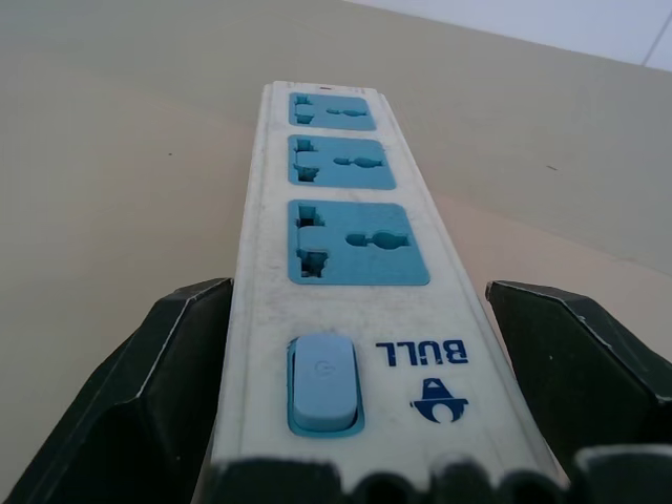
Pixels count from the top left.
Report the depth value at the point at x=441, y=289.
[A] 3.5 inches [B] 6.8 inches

[A]

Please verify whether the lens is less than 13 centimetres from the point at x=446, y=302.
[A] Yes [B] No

[A]

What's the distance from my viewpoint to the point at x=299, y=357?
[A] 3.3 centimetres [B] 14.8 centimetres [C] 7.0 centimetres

[C]

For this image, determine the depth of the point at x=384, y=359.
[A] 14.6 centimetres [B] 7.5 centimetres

[B]

